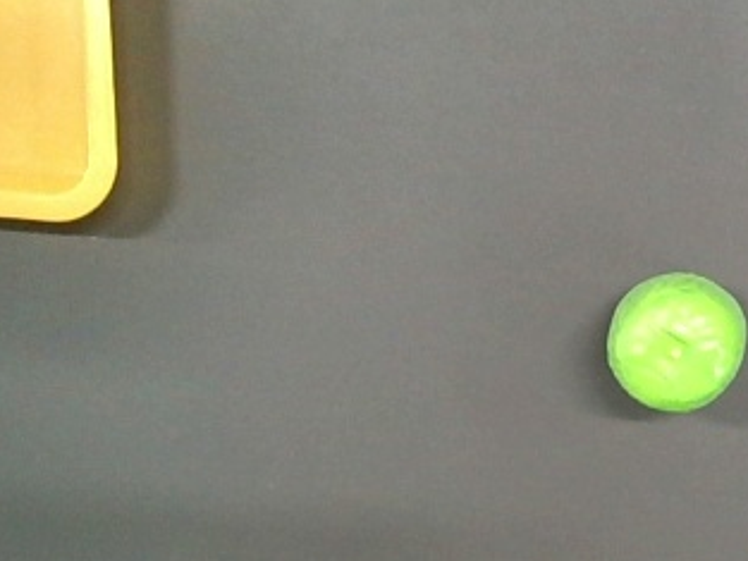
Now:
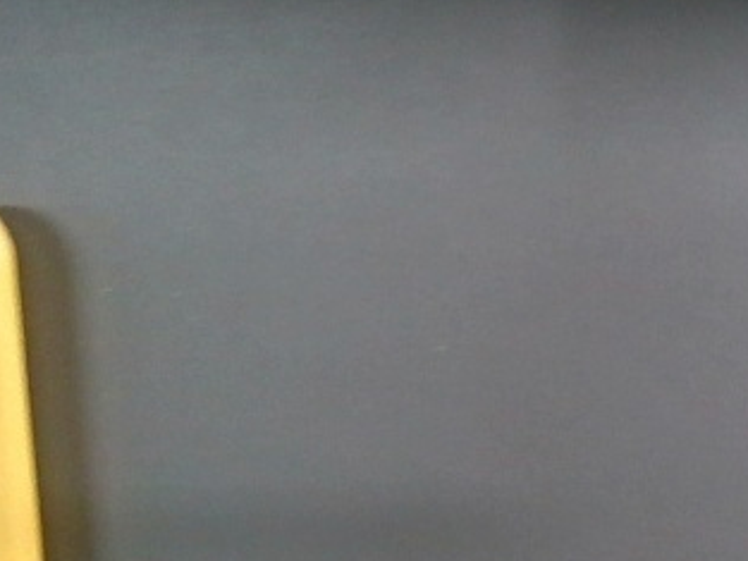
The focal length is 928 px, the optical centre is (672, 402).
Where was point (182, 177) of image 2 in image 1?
out of view
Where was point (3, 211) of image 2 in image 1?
out of view
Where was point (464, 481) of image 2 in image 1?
[608, 92]
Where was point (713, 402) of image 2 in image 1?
out of view
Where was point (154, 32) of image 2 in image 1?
out of view
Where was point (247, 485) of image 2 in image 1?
[354, 82]
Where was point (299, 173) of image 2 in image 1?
out of view
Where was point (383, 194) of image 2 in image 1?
out of view
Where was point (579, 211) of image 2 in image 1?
out of view
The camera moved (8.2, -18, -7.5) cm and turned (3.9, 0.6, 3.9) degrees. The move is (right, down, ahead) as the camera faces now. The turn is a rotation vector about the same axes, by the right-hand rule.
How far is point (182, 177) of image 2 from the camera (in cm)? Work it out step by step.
In image 1: out of view, so can't triangulate
Estimated depth ~ 55.3 cm
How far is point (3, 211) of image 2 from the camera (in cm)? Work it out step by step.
In image 1: out of view, so can't triangulate
Estimated depth ~ 55.4 cm
